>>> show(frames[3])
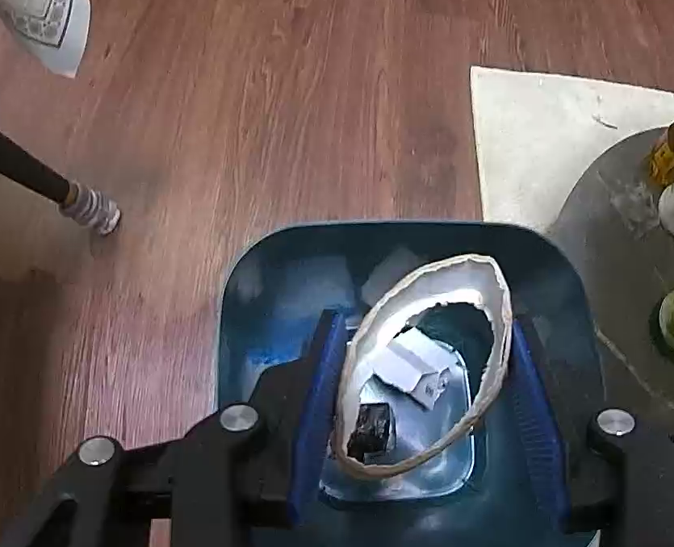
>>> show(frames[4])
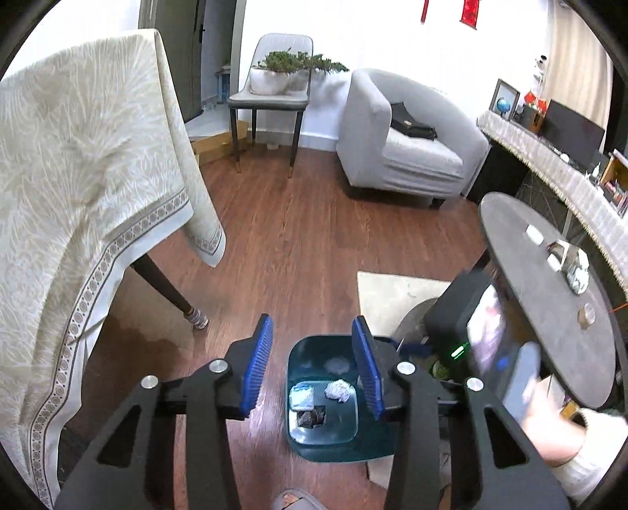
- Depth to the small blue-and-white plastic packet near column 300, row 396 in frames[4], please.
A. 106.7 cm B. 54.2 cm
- B
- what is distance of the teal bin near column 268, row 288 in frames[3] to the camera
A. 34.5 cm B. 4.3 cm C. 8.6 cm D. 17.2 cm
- A
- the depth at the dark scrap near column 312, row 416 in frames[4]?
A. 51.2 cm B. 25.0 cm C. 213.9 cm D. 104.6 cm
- A
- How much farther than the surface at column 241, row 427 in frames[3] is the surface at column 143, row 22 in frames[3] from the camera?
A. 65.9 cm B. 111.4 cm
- A
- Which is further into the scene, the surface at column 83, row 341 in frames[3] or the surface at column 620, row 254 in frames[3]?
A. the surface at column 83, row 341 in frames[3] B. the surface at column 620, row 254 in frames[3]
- A
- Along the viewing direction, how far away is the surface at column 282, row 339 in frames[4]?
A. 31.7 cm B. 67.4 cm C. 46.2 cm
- B
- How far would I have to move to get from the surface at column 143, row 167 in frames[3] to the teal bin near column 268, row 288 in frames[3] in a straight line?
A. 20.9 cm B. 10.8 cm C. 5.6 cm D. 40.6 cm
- D
